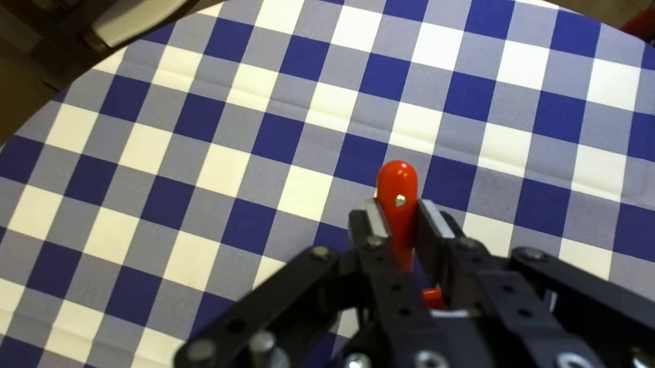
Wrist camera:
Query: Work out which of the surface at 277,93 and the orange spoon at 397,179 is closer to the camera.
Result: The orange spoon at 397,179
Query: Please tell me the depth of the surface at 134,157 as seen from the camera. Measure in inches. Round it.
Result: 15 in
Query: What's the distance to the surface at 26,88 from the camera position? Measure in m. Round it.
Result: 0.92 m
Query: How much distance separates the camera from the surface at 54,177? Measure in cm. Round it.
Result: 38 cm
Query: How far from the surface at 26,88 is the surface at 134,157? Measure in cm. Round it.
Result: 79 cm
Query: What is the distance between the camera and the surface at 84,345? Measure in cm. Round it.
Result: 34 cm
